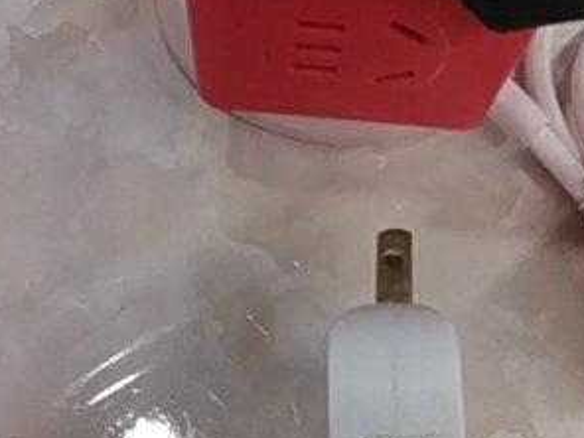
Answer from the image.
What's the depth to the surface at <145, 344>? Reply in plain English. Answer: That's 14.9 cm.
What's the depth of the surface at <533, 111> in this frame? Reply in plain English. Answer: 16.0 cm from the camera.
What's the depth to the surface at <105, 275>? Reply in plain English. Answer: 15.4 cm, roughly.
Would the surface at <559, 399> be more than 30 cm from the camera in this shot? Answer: No
